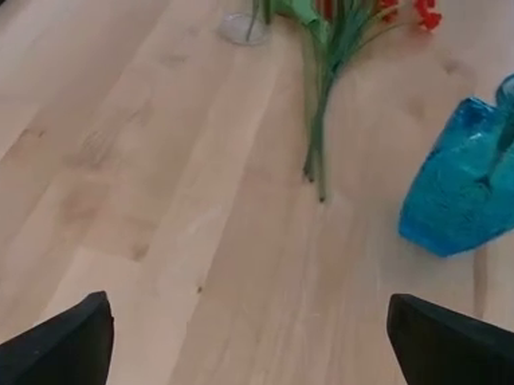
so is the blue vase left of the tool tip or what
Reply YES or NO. NO
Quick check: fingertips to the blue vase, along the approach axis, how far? 16.9 cm
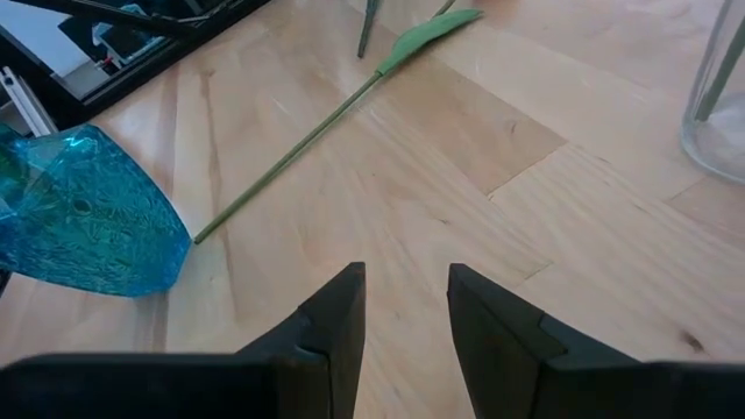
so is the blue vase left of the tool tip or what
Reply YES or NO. YES
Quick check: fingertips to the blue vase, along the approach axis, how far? 8.3 cm
